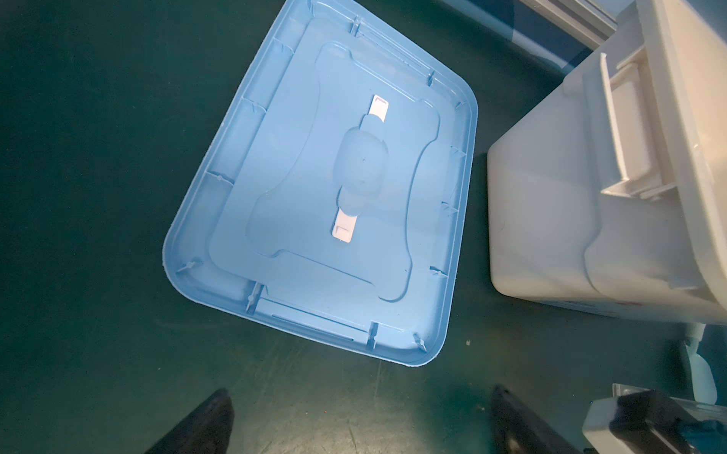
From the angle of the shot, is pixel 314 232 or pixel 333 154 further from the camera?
pixel 333 154

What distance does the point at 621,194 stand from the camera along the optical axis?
17.7cm

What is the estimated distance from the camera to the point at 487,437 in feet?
0.79

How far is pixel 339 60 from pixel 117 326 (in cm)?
29.2

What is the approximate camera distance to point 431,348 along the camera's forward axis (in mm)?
234

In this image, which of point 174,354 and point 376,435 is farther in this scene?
point 376,435

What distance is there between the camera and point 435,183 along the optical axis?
29.5 cm

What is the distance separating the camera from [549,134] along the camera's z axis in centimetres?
25.4

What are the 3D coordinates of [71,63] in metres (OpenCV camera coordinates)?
(-0.215, -0.112, 0.194)

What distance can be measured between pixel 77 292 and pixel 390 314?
0.23 meters

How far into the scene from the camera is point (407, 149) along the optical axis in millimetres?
291

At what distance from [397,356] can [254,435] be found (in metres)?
0.12

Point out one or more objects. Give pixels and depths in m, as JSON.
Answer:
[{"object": "blue lid", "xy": [326, 197], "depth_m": 0.239}]

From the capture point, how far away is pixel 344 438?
0.638ft

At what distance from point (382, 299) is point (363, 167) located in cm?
12.3

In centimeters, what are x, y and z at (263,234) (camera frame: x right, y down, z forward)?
(-8.3, 0.7, 20.8)

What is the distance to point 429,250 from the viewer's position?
0.27 m

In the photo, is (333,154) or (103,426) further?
(333,154)
